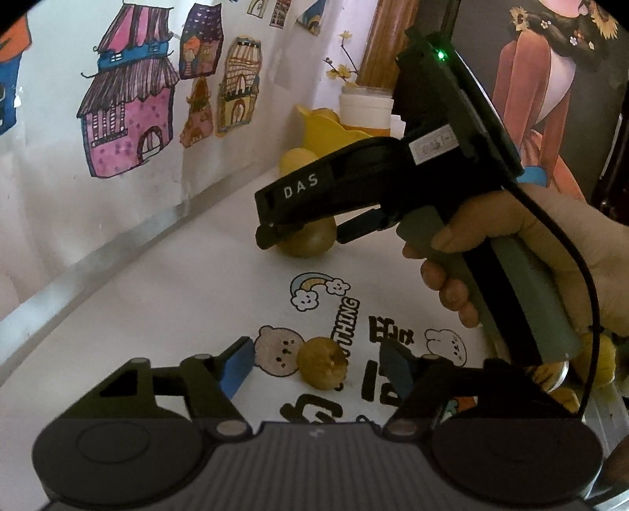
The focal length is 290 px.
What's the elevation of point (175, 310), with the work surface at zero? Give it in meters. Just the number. 0.000
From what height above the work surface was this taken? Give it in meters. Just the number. 0.142
